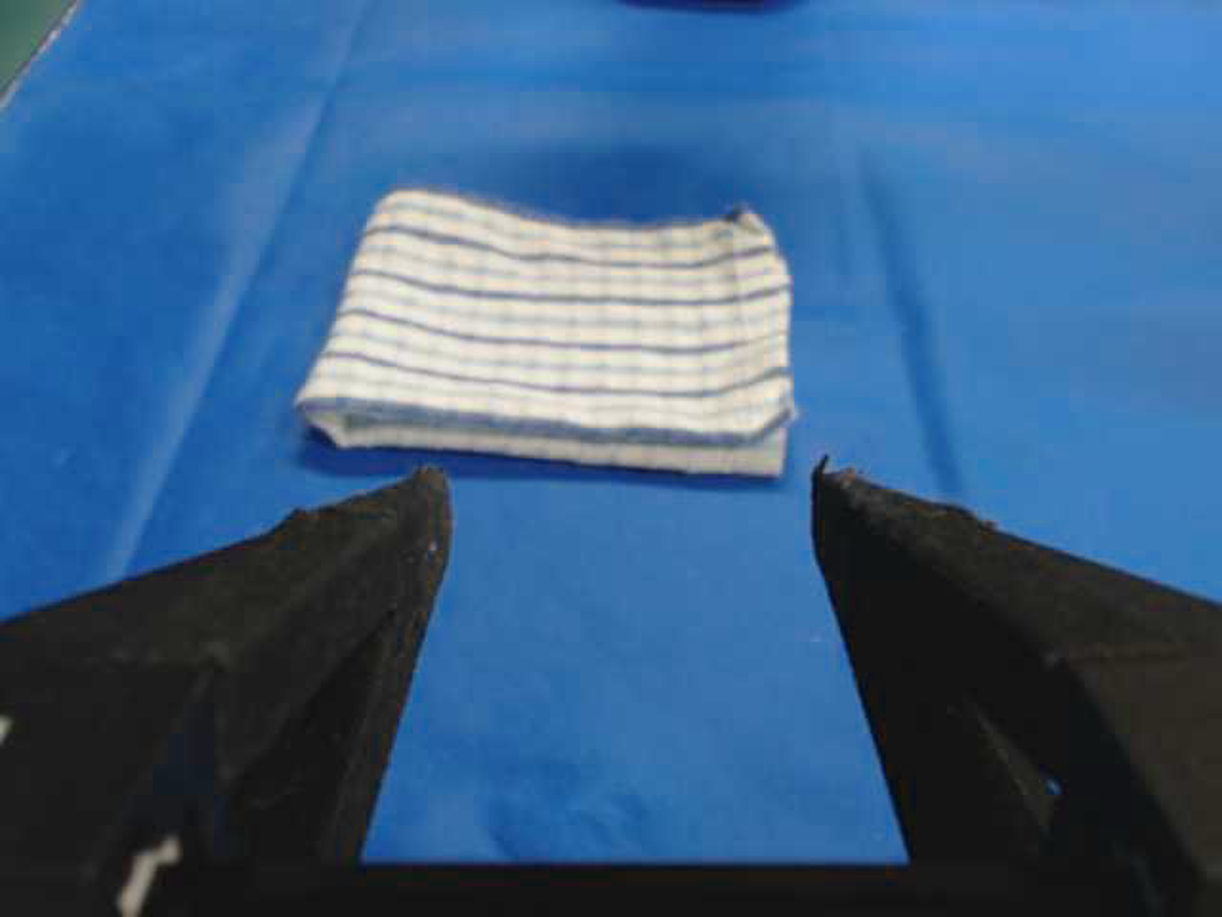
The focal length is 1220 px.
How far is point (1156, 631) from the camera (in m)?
0.098
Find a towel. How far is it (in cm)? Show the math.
Location: (499, 329)
Edge pixels: (336, 317), (788, 344)
Size in pixels = √((788 − 336)² + (344 − 317)²) = 453 px
Actual size ≈ 17.7 cm
Distance from the camera = focal length × actual size ÷ size in pixels = 1220 × 17.7 ÷ 453 = 47.7 cm
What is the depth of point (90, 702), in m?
0.090
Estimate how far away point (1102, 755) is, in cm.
8.9
